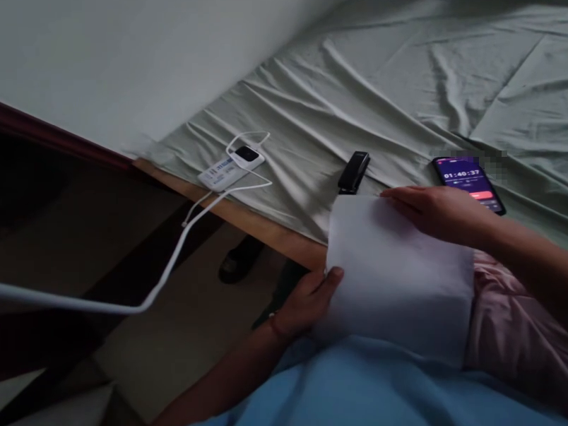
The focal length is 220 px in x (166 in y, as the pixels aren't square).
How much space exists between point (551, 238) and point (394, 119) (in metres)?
0.414

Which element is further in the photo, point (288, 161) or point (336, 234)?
point (288, 161)

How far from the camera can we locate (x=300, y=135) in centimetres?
52.3

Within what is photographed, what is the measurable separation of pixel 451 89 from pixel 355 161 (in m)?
0.352

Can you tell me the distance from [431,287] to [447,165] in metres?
0.288

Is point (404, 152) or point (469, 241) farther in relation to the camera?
point (404, 152)

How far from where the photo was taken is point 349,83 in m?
0.540

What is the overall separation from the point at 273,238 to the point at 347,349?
25.1 centimetres

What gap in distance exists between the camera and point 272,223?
458mm

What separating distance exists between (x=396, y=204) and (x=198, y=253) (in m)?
1.027

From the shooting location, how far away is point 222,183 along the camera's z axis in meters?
0.519

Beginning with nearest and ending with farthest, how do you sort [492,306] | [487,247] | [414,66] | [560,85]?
1. [487,247]
2. [492,306]
3. [560,85]
4. [414,66]

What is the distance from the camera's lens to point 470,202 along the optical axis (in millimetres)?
202

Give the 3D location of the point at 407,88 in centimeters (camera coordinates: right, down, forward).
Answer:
(30.0, -40.7, 47.0)

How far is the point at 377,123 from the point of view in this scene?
1.495 feet

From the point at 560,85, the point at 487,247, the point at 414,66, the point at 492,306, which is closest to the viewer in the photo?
the point at 487,247

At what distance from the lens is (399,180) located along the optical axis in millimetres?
393

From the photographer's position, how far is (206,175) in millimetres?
539

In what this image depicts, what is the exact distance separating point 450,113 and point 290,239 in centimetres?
49.4

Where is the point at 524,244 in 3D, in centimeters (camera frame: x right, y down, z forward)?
(22.4, 4.0, 16.6)

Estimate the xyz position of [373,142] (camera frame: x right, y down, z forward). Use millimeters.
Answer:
(191, -202, 439)

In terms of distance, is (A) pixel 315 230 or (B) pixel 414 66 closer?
(A) pixel 315 230

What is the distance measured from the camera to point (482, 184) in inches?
12.88
